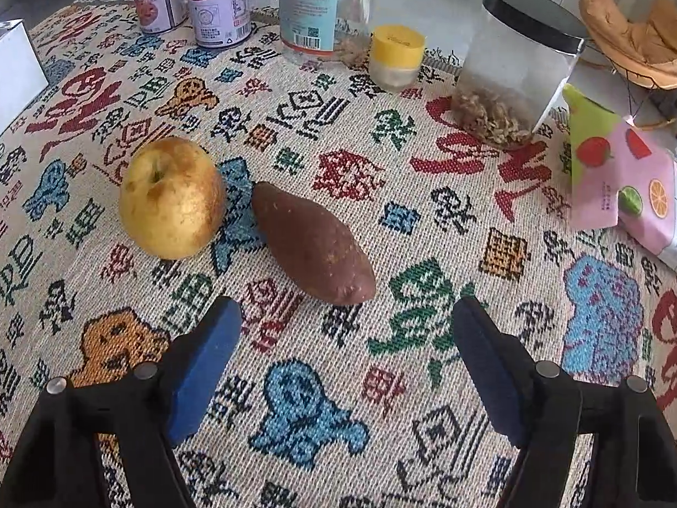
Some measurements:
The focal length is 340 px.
Prompt: For the brown tapered fruit near (x=313, y=243) to reach the location of the yellow-capped pot near (x=396, y=57), what distances along the camera's left/right, up/down and forward/back are needed? Roughly is fine.
Response: Right by 6 centimetres, then up by 14 centimetres, then forward by 9 centimetres

Prompt: In this photo, with respect to the yellow-capped pot near (x=396, y=57), does the black-lidded jar appear left or right?
Response: Right

Prompt: Given the yellow apple-like fruit near (x=172, y=198), is the brown tapered fruit near (x=313, y=243) left or right of it in the image?
Response: Right

Prompt: is a 2 centimetres opening between the fingers too small for the brown tapered fruit near (x=313, y=243)? (Y/N)
Response: Y

Prompt: in terms of distance from the camera, is the yellow-capped pot near (x=396, y=57) farther or closer than the yellow apple-like fruit near (x=172, y=198)?
Response: Farther

Prompt: Quick one: in the image, is the yellow-capped pot near (x=396, y=57) down or up from the yellow apple-like fruit near (x=172, y=198)?
Response: Up

